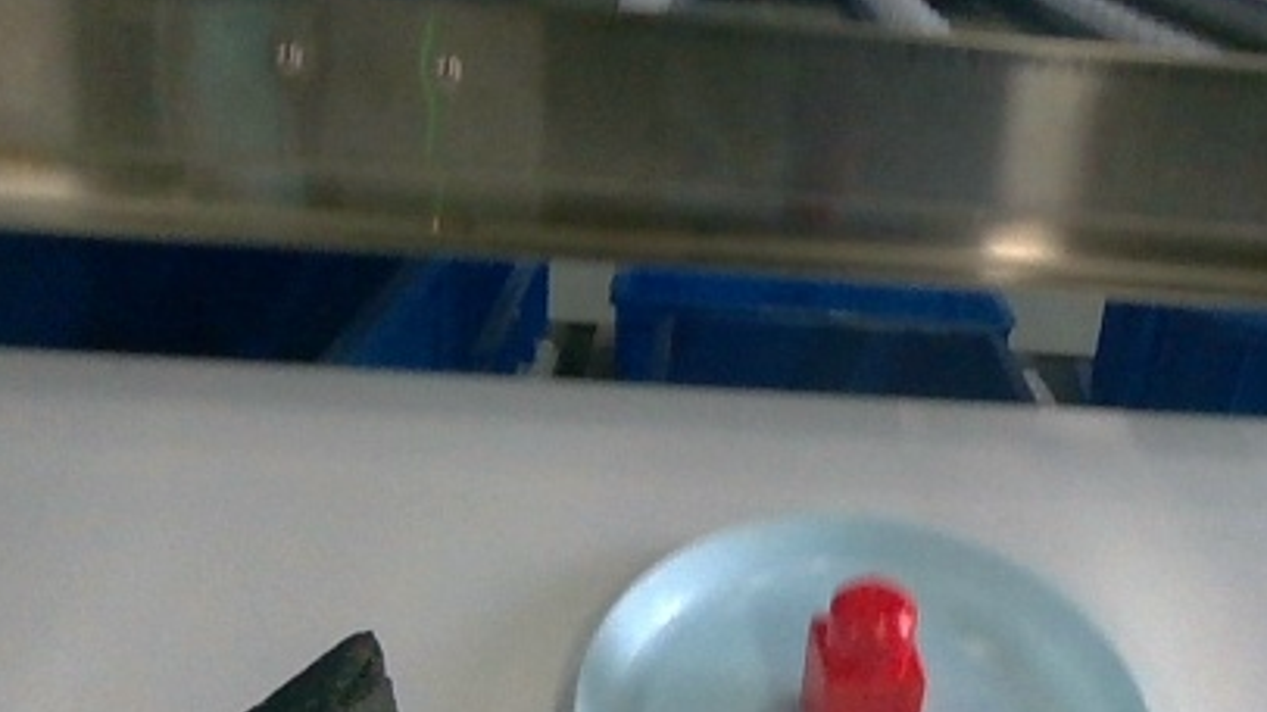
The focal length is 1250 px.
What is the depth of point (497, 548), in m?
0.464
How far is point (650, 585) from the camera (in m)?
0.431
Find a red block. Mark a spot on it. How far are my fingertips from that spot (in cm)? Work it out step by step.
Where the fingertips would meet: at (908, 675), depth ≈ 10.1 cm
Red block: at (865, 679), depth ≈ 37.8 cm
Forward = object depth - fingertip depth = 37.8 - 10.1 = 27.7 cm
Right of the fingertips ≈ 1.2 cm
Down from the fingertips ≈ 6.4 cm
Straight-line distance = √(forward² + right² + down²) = √(27.7² + 1.2² + 6.4²) = 28.5 cm
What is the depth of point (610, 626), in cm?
41.2
